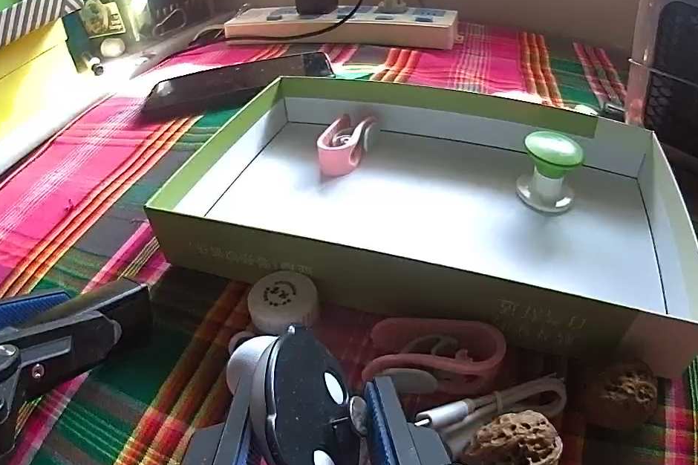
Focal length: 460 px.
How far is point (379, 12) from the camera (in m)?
0.420
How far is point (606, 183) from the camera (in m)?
0.221
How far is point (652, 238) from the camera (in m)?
0.190
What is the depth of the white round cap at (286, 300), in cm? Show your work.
Real size ~ 2.6 cm
Opposite edges: (248, 310), (317, 293)
Size in pixels = sqrt((317 - 248)**2 + (310 - 293)**2) = 71 px
Distance = focal length * real size / size in pixels = 460 * 2.6 / 71 = 16.8 cm
